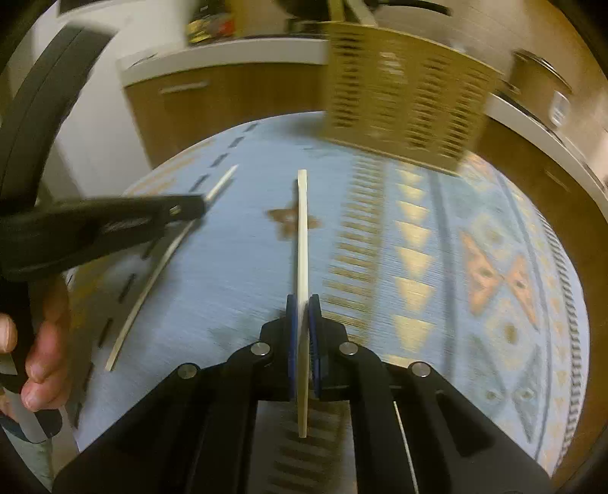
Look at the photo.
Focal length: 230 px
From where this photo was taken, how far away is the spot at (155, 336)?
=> ~123 millimetres
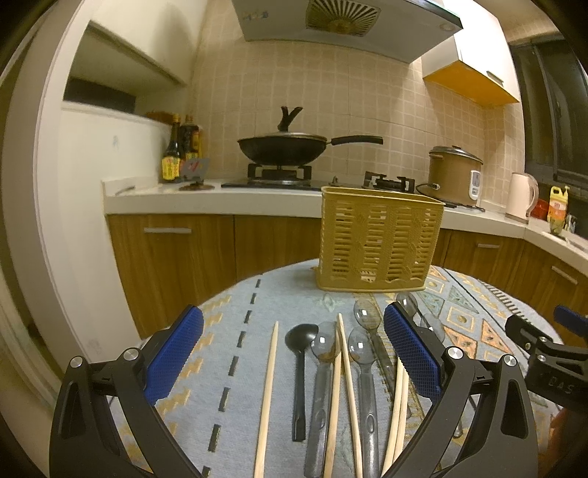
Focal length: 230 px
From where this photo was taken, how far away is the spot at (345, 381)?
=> ~178 millimetres
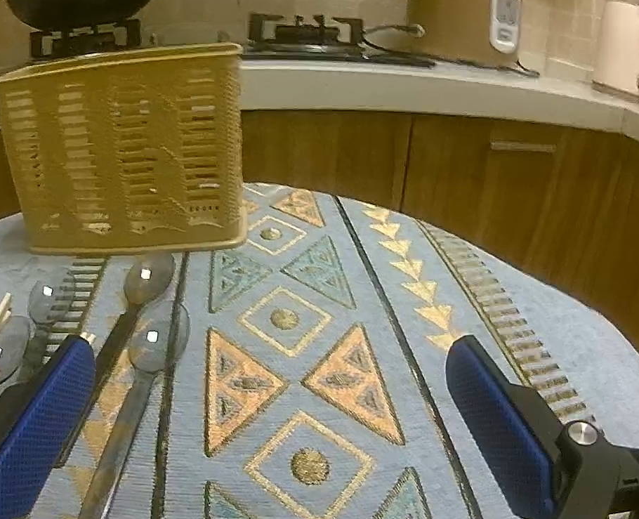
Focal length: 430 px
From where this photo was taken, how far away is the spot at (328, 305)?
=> ~271 millimetres
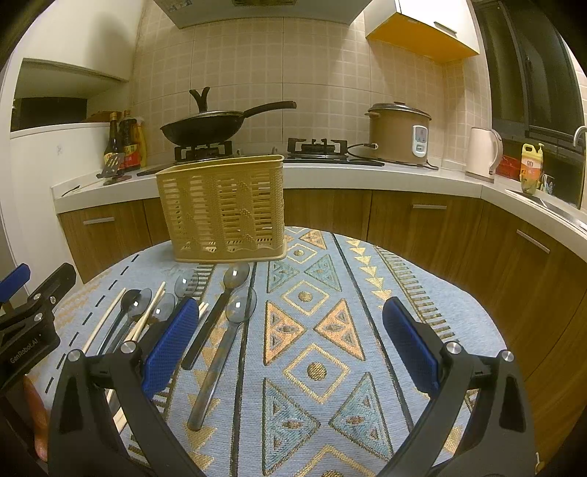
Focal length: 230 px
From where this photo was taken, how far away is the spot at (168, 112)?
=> ~858 millimetres
